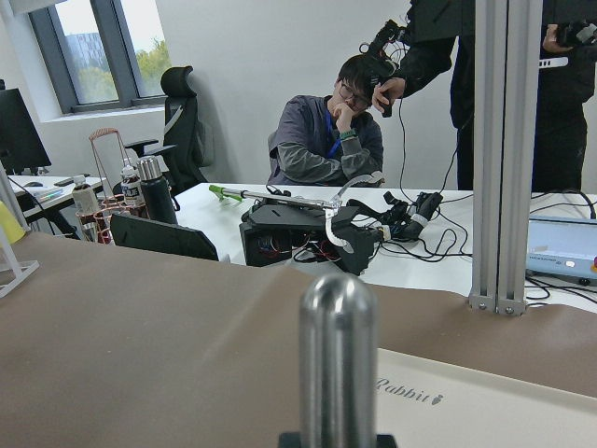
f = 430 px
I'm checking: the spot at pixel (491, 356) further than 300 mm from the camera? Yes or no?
yes
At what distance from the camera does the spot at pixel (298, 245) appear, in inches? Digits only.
39.8
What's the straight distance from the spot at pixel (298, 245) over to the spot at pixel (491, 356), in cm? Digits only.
56.2
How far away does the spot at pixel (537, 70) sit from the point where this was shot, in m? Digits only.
0.448
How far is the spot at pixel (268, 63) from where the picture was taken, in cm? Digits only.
277.7
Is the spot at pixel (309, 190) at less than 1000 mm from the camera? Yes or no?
no
